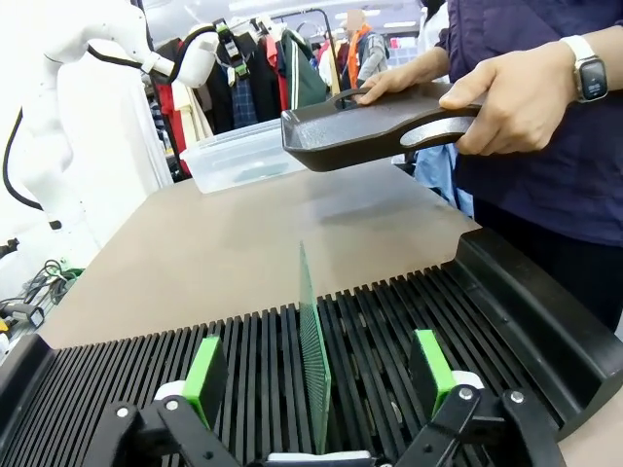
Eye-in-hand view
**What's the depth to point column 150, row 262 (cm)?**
48.6 cm

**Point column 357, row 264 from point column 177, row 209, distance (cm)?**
48.6 cm

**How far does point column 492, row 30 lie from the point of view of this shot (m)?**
0.344 m

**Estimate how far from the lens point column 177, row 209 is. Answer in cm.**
70.4 cm

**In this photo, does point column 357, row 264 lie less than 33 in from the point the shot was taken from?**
Yep

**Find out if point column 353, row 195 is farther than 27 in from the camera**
Nope

